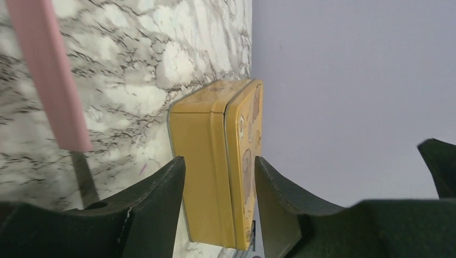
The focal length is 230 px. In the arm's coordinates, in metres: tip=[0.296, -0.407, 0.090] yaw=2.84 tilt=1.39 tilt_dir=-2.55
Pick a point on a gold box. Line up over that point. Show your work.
Gold box: at (214, 117)
Going straight down, the gripper lands at: (120, 157)
Offset right in the picture: about 0.064 m
Offset up in the picture: about 0.031 m
Picture right, in the arm's axes = (cos(yaw), sin(yaw)) = (cos(2.84), sin(2.84)) = (-0.955, 0.297)
Picture up, in the arm's axes = (-sin(yaw), cos(yaw)) = (-0.297, -0.955)
Move = offset right * picture right + offset up * picture up = 0.064 * (-0.955, 0.297) + 0.031 * (-0.297, -0.955) = (-0.070, -0.011) m
New position = tip + move = (0.296, -0.407) + (-0.070, -0.011) = (0.226, -0.418) m
Length of the move = sqrt((-0.070)^2 + (-0.011)^2) = 0.071 m
Lined up already (within 0.02 m)? 0.071 >= 0.02, so no
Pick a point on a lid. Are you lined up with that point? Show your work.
Lid: at (208, 100)
Going straight down, the gripper lands at: (120, 157)
Offset right in the picture: about 0.082 m
Offset up in the picture: about 0.051 m
Picture right, in the arm's axes = (cos(yaw), sin(yaw)) = (cos(2.84), sin(2.84)) = (-0.955, 0.297)
Picture up, in the arm's axes = (-sin(yaw), cos(yaw)) = (-0.297, -0.955)
Move = offset right * picture right + offset up * picture up = 0.082 * (-0.955, 0.297) + 0.051 * (-0.297, -0.955) = (-0.093, -0.024) m
New position = tip + move = (0.296, -0.407) + (-0.093, -0.024) = (0.203, -0.431) m
Length of the move = sqrt((-0.093)^2 + (-0.024)^2) = 0.096 m
Lined up (within 0.02 m)? 0.096 >= 0.02, so no
